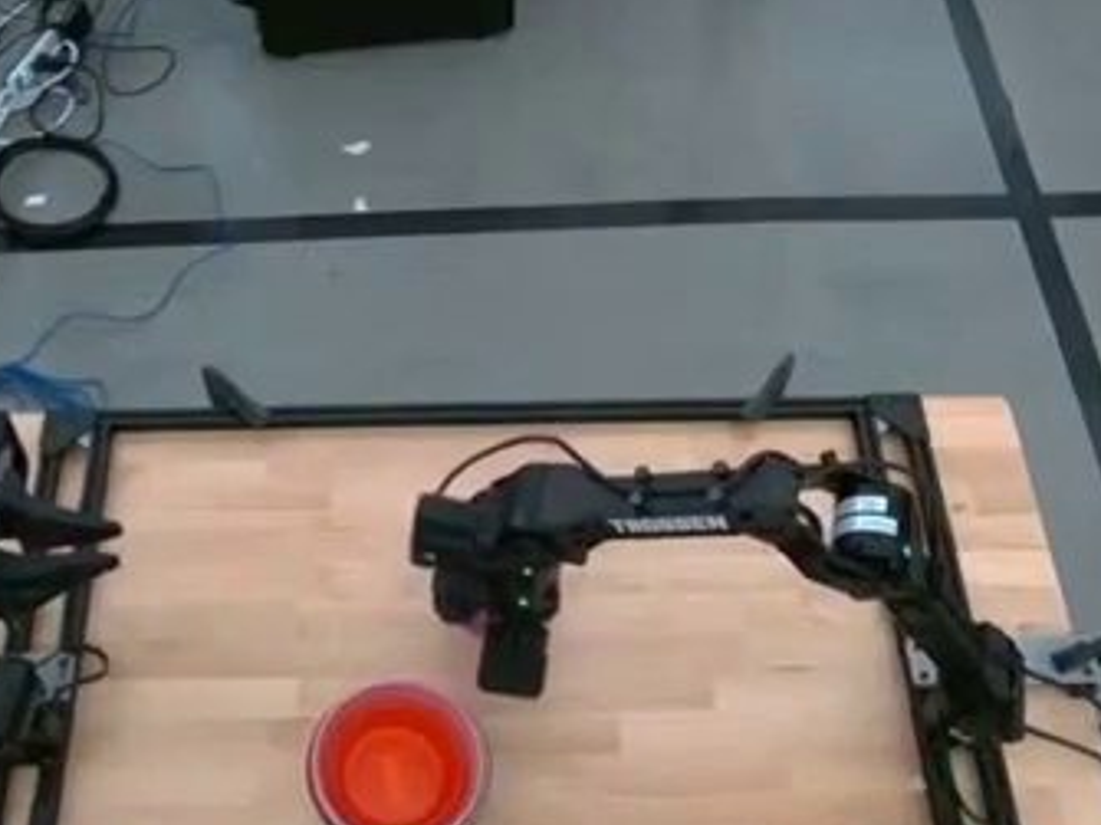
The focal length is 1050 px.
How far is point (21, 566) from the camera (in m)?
0.638
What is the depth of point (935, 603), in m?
0.814
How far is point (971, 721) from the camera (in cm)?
92.7
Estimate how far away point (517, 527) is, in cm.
81.7
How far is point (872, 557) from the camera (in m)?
0.740
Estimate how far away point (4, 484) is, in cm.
65.3
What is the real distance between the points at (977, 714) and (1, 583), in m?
0.787
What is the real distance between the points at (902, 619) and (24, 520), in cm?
65.4
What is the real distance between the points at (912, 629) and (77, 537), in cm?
63.8
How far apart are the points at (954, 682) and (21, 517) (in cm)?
75.4
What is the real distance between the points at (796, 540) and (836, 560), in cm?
3.0
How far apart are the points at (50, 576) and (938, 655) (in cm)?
69.5
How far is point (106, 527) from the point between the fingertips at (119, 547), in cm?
1.5
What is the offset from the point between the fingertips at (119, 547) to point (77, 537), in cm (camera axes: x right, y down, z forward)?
-3.2, -0.7, 1.1
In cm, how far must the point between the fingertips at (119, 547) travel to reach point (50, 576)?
4.6
